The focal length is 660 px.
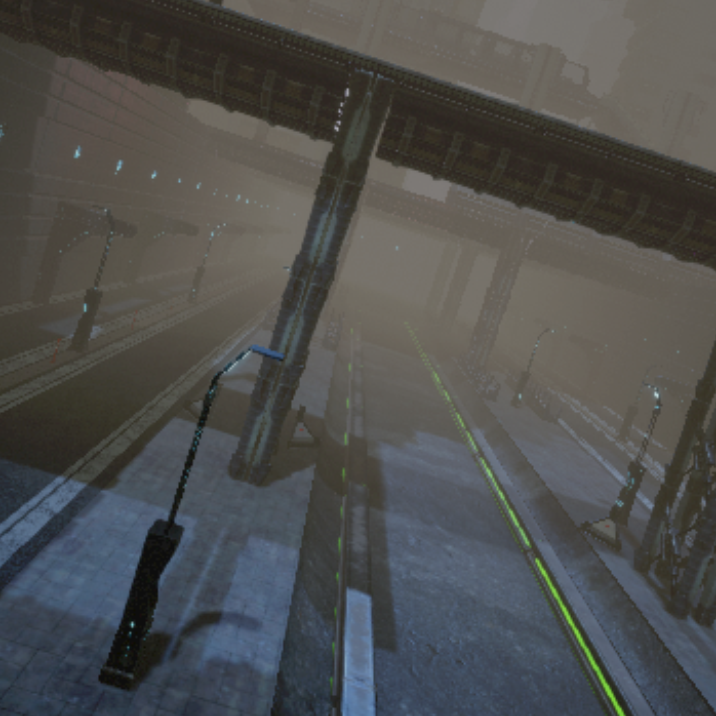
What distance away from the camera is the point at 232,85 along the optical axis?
56.2ft

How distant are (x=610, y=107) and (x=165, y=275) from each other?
45.3 metres

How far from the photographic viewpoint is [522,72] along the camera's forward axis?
61316 millimetres

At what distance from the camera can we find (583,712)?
16217 millimetres

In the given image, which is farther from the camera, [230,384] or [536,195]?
[230,384]

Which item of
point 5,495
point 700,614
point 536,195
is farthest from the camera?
point 700,614

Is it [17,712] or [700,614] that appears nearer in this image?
[17,712]

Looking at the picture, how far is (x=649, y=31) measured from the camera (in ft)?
243

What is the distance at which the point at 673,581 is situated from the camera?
67.9 ft

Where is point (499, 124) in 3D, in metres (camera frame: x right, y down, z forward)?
(3.78, -6.28, 16.82)

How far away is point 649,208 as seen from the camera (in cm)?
1750

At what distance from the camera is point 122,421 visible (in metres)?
20.7

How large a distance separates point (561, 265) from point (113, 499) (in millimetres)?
44368

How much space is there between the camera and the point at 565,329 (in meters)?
73.6

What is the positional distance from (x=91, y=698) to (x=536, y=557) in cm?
1654

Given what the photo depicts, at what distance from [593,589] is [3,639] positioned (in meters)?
17.3

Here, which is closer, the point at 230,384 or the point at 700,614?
the point at 700,614

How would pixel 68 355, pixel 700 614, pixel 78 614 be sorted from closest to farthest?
pixel 78 614 < pixel 700 614 < pixel 68 355

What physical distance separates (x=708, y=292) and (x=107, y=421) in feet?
142

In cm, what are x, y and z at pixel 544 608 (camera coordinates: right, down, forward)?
(557, 728, 2056)

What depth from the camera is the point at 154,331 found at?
3277 centimetres

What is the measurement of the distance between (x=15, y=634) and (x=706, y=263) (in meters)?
18.7

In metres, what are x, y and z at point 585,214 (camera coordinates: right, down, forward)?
(6.34, -4.07, 17.87)
